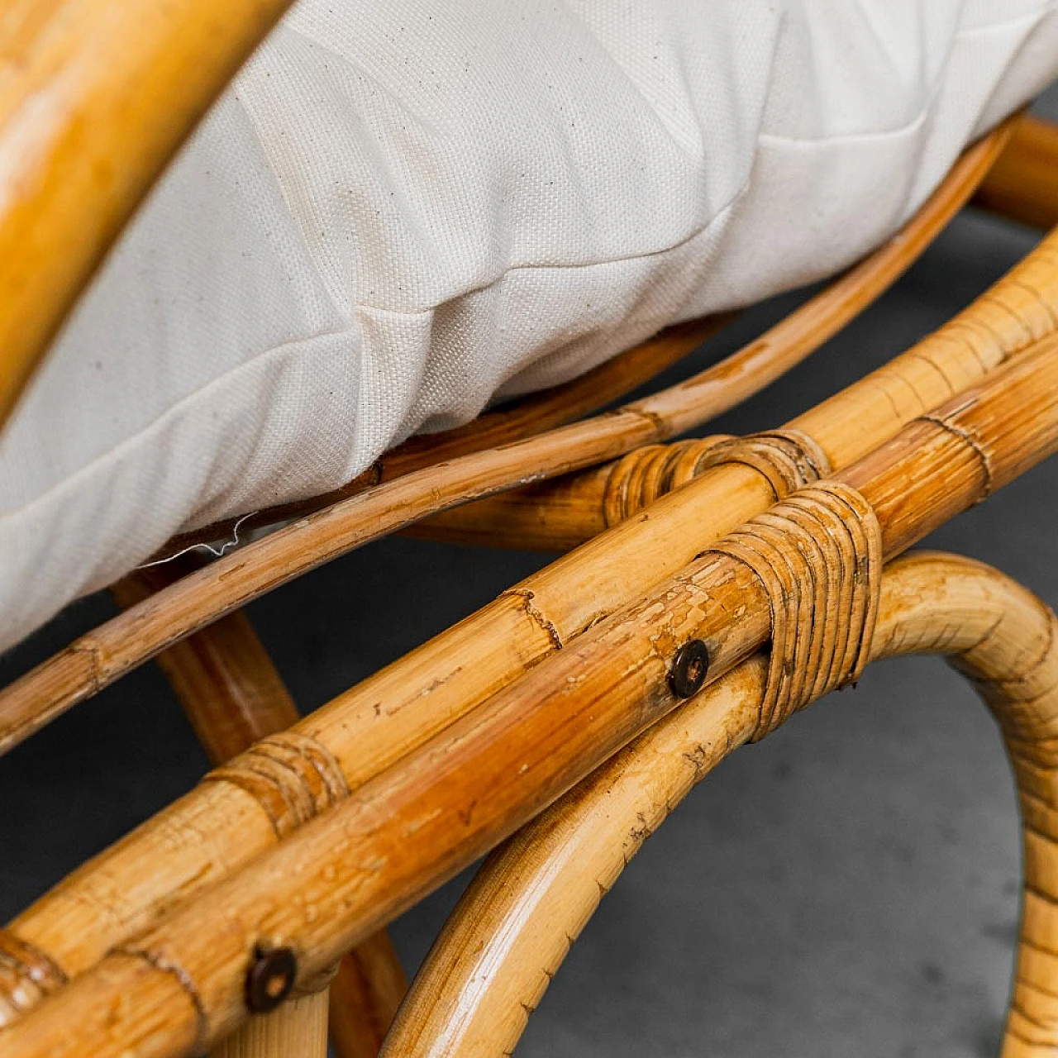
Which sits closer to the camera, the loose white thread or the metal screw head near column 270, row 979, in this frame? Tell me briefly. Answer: The metal screw head, I think.
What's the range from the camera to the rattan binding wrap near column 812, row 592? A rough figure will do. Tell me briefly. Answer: Roughly 49 centimeters from the viewpoint.
